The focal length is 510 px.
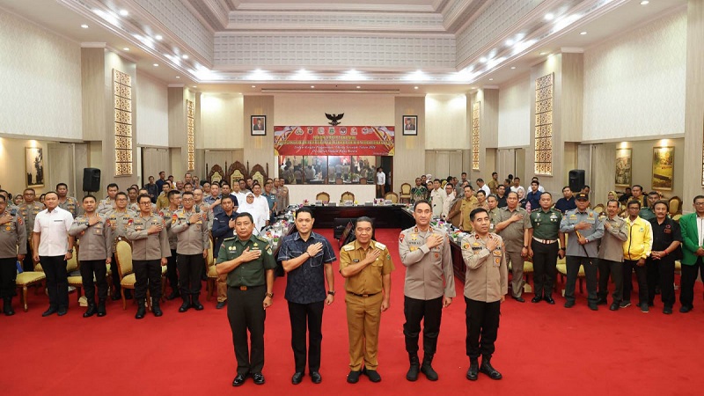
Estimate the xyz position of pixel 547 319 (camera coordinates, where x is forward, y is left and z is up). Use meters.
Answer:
(6.32, -2.45, -1.51)

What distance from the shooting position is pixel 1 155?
915 cm

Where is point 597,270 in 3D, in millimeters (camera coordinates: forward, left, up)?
(7137, -3473, -1025)

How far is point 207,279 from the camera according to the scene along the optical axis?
740 centimetres

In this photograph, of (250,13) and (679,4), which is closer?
(679,4)

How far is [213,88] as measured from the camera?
1775 cm

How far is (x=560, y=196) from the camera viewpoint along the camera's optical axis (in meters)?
12.4

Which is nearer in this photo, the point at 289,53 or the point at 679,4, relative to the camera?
the point at 679,4

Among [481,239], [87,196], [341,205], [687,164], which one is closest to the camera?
[481,239]

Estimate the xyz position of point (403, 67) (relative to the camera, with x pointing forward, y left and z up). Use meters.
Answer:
(16.06, -1.64, 4.15)

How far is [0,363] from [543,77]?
1271 cm

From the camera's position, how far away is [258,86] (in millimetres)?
17422

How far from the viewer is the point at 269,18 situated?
50.9 ft

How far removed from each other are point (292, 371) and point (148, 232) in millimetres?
2725

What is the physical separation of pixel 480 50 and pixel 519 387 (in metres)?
11.1

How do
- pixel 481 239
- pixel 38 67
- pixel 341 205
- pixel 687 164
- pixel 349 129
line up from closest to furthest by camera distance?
pixel 481 239 → pixel 687 164 → pixel 38 67 → pixel 341 205 → pixel 349 129

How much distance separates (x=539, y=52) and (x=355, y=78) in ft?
20.5

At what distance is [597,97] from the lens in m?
11.8

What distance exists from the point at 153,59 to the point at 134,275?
7917 mm

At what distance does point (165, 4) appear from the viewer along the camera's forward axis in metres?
11.5

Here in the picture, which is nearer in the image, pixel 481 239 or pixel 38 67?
pixel 481 239

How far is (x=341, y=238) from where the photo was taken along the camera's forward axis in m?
11.1

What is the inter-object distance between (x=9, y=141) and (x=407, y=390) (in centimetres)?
886
